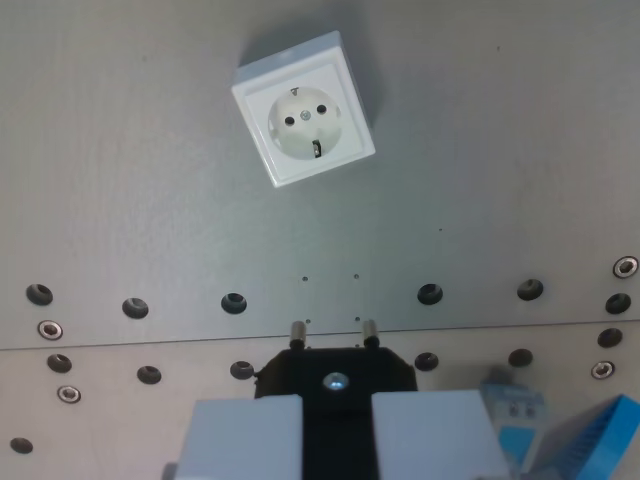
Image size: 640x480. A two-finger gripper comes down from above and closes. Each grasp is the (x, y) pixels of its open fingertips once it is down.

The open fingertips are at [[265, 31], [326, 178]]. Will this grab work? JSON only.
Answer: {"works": true}

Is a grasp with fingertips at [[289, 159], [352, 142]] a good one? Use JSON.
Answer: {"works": false, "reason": "too_narrow"}

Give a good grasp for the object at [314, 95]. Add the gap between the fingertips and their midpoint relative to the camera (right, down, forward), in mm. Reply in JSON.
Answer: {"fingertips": [[239, 130], [375, 81]], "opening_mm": 82, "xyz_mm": [-10, -78, 343]}

